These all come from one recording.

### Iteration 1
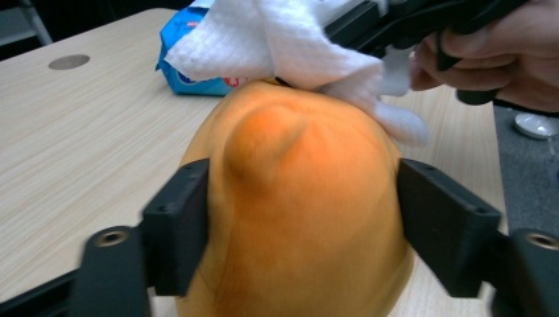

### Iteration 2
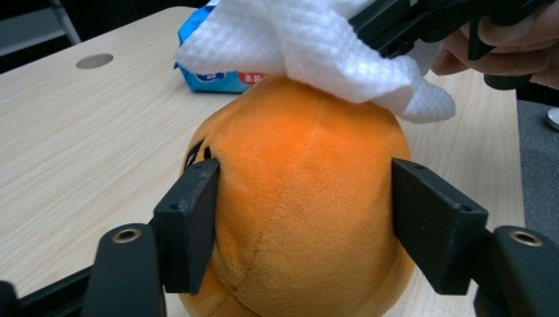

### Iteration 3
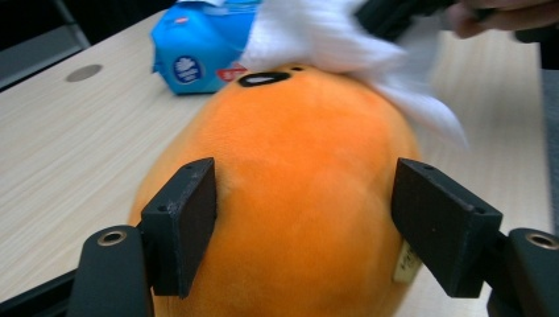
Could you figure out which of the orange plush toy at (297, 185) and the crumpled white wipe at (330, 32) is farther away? The crumpled white wipe.
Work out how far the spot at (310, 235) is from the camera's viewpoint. 8.2 cm.
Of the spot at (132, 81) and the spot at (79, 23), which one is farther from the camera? The spot at (79, 23).
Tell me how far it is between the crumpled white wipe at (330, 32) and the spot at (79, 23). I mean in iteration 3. 205.2 cm.
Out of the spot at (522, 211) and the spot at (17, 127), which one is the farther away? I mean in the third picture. The spot at (17, 127).
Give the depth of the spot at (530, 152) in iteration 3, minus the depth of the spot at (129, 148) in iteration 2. -7.3 cm.
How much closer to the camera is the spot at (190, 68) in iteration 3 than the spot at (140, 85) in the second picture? 6.9 cm.
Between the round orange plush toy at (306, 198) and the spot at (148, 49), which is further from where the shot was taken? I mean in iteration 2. The spot at (148, 49).
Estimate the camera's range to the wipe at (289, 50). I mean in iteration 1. 10.1 cm.
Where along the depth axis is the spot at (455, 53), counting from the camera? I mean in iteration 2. 16.2 cm.
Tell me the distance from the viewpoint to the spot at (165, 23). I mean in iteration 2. 51.3 cm.
